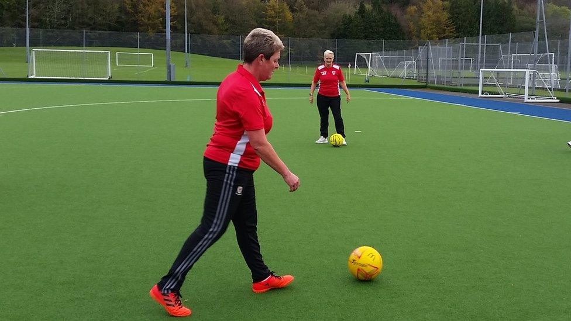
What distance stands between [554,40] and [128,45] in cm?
3768

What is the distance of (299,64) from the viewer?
5216cm

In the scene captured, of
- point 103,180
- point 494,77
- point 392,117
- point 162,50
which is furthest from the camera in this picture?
point 162,50

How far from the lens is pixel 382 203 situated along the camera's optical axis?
752 centimetres

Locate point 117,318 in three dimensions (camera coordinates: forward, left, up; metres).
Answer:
(4.24, 1.12, -1.05)

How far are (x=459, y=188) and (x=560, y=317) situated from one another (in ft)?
13.8

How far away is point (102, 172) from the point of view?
30.2ft

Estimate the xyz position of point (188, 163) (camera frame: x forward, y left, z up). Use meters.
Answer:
(10.17, 1.54, -0.05)

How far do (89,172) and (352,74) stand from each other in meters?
42.8

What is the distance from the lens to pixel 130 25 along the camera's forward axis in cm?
7744

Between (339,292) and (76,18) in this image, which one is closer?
(339,292)

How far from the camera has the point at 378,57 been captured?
50469 mm

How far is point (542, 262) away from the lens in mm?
5383

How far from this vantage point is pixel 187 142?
40.9ft

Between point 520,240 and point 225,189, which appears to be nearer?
point 225,189

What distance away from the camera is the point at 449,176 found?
9.21 m

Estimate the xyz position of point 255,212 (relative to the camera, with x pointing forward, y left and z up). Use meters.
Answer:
(4.60, 0.22, -0.37)

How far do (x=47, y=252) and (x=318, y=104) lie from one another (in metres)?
8.17

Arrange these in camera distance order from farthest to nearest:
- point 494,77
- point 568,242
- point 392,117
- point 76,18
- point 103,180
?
point 76,18
point 494,77
point 392,117
point 103,180
point 568,242

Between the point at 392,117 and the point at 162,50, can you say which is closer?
the point at 392,117

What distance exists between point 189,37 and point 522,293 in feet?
169

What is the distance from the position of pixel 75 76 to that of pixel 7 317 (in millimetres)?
38772

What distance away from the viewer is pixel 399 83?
42.7m
